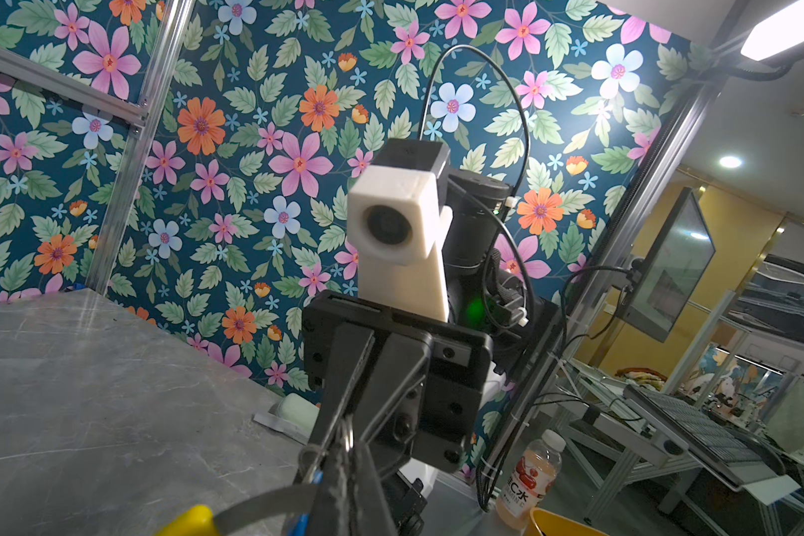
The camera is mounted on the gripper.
At its longest, the bottle measures roughly 198 millimetres.
The yellow bin appears at a camera distance of 670 millimetres.
